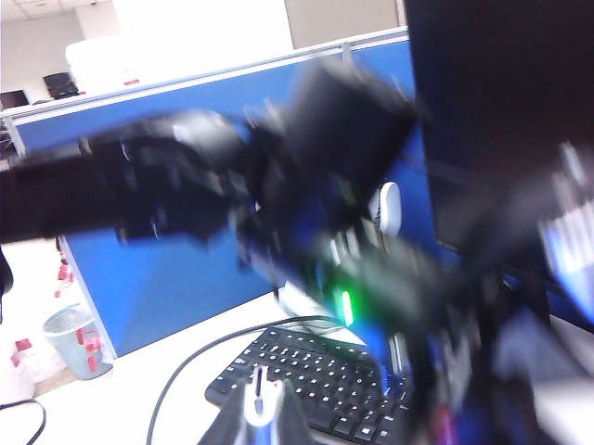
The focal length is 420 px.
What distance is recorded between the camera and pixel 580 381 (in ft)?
0.69

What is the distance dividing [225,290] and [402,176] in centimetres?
40.6

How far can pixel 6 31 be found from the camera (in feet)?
15.12

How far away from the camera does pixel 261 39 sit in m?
1.84

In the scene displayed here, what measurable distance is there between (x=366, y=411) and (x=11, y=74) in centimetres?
570.2

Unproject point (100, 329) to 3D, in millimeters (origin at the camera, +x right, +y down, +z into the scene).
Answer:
(-346, 186, 728)

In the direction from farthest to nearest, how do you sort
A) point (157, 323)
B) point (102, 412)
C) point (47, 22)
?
1. point (47, 22)
2. point (157, 323)
3. point (102, 412)

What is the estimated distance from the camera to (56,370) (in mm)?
1789

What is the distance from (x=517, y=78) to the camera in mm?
363

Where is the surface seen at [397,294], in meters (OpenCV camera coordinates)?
(0.043, 0.033, 0.190)

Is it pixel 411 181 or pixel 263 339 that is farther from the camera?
pixel 411 181

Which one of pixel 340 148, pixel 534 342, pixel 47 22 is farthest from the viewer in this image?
pixel 47 22

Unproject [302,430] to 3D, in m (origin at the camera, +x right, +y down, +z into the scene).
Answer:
(0.000, 0.039, 0.078)

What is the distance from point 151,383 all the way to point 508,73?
62.8 cm

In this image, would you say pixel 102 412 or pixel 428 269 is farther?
pixel 102 412

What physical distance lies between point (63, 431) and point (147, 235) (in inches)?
20.82

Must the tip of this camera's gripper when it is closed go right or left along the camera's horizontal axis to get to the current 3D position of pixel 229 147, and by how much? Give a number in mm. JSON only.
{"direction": "left", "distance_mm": 30}

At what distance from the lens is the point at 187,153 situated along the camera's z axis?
21.3 cm

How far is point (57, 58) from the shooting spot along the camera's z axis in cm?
488.2

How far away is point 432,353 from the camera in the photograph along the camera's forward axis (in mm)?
186

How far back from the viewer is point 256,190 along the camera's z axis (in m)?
0.22

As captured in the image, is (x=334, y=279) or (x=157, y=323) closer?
(x=334, y=279)

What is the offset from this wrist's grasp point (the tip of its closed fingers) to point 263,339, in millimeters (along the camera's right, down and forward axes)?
(-50, 140, 534)

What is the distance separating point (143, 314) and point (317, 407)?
403mm

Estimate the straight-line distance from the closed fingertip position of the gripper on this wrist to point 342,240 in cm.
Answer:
12.0

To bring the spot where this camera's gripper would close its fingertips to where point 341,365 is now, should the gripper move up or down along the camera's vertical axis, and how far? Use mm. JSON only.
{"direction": "down", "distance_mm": 149}

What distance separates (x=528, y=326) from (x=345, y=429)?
291 mm
